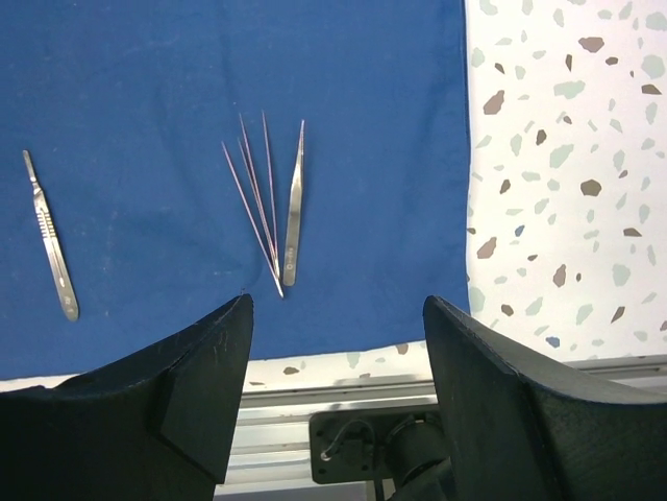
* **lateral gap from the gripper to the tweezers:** 0.036 m left.
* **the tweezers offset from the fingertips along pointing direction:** 0.158 m.
